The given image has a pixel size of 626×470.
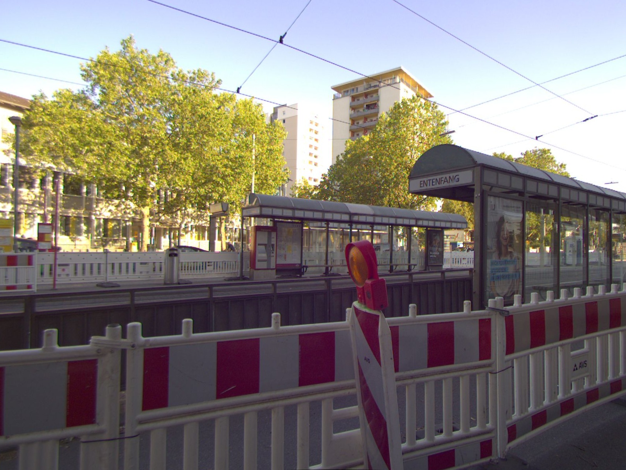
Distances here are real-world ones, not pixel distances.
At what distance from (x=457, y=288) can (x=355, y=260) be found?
12.1 metres

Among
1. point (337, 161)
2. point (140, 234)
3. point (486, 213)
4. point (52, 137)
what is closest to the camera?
point (486, 213)

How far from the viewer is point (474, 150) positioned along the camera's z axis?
22.5 feet

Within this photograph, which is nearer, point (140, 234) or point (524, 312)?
point (524, 312)

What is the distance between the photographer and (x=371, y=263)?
18.8m

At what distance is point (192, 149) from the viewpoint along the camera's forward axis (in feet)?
120

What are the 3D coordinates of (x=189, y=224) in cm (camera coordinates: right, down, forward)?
(-1601, -130, 5128)

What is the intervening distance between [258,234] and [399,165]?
1222 inches

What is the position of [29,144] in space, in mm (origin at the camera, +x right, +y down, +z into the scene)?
(-18129, -5563, 25988)

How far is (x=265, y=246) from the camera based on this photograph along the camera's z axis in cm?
1466

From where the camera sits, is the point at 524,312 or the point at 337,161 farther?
the point at 337,161

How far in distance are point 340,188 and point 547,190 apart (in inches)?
1807

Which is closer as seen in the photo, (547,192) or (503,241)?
(503,241)

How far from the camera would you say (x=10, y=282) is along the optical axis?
9.86 metres

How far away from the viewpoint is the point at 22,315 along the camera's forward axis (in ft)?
26.0

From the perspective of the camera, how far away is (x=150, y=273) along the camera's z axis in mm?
13295

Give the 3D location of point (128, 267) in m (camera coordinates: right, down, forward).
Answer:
(-5.97, 1.03, 12.98)

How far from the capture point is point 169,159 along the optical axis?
109 ft

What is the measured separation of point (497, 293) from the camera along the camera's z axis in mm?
6432

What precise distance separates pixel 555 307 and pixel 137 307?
29.5 ft

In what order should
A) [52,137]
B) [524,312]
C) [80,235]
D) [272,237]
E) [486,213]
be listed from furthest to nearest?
[80,235] → [52,137] → [272,237] → [524,312] → [486,213]

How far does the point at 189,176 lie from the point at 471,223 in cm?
3251

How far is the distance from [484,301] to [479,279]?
0.36 metres
